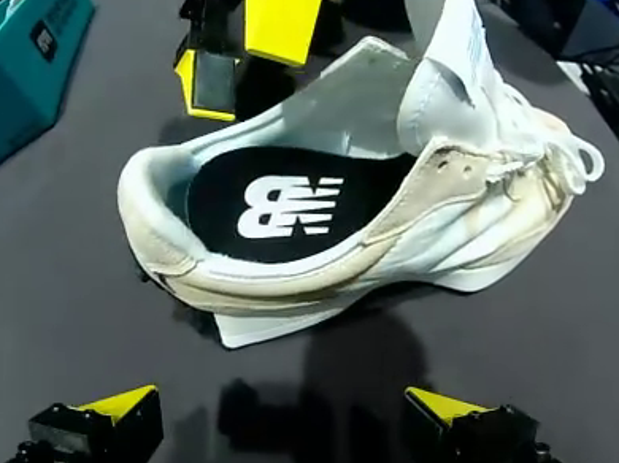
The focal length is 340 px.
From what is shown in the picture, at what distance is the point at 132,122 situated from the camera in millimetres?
276

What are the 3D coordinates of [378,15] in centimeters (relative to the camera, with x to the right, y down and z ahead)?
(8.1, -25.7, 32.9)

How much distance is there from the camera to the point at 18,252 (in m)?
0.229

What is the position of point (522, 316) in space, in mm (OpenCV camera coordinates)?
(144, 52, 187)

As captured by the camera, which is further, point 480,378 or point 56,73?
point 56,73

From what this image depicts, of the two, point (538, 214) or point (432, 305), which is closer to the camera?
point (538, 214)

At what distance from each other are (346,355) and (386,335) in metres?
0.027

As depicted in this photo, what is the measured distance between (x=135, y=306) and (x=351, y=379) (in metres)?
0.150

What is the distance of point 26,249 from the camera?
0.752 ft

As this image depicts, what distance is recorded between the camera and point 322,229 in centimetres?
15.5

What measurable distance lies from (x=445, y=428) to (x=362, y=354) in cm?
11.7

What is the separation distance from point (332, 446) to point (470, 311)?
118 millimetres

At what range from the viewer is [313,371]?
182 millimetres

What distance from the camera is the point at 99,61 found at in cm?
34.0

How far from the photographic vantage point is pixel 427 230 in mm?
123

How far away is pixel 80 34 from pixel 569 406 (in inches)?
28.38

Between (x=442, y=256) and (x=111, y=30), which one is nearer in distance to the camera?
(x=442, y=256)

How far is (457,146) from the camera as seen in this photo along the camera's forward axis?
0.102 meters

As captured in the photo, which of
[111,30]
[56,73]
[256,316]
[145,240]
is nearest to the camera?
[145,240]

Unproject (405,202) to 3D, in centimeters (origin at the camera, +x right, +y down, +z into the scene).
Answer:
(3.2, -1.0, 10.9)

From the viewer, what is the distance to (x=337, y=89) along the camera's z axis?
0.459 feet

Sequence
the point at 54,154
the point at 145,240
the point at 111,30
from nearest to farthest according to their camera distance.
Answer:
the point at 145,240 < the point at 54,154 < the point at 111,30

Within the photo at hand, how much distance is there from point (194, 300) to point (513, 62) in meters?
0.393
